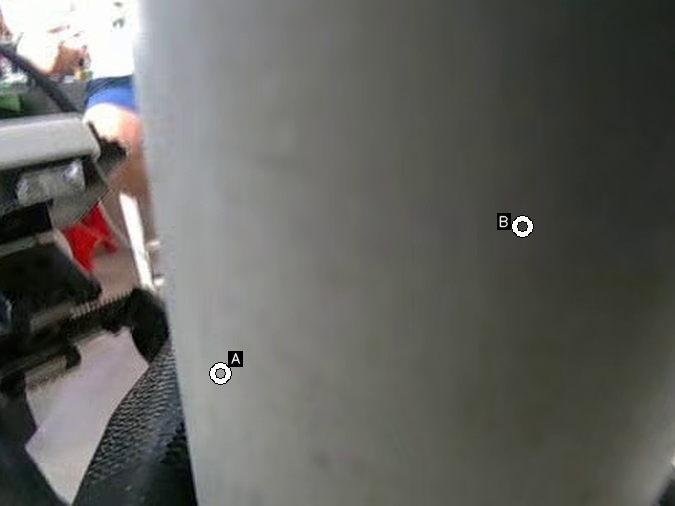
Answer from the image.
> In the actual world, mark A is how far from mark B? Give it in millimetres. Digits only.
33
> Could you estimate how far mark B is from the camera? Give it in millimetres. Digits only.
44
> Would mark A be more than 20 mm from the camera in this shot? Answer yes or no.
yes
